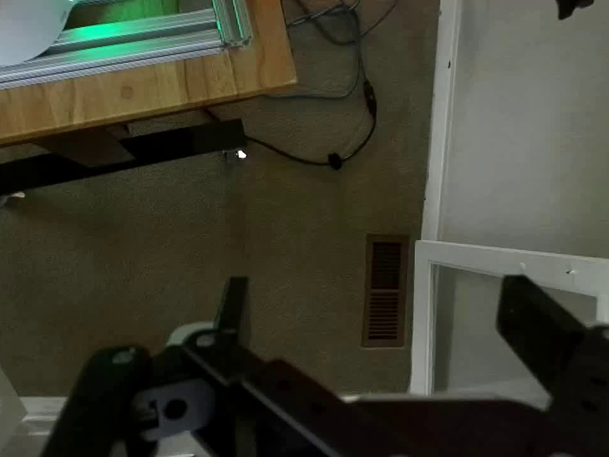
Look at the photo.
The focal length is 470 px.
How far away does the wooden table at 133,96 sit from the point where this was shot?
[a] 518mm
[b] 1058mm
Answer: [a]
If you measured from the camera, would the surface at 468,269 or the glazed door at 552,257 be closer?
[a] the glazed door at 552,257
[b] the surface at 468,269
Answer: [a]
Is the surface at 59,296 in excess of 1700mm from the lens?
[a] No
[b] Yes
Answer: [a]
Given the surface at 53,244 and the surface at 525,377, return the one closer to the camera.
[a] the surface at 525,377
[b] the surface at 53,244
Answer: [a]
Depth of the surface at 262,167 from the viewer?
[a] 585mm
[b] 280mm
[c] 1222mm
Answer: [c]
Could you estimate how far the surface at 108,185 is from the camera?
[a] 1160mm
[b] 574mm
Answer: [a]
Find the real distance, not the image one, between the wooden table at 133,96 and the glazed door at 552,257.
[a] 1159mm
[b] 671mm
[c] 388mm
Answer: [b]
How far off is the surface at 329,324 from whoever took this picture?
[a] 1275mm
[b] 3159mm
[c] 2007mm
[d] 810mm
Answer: [a]
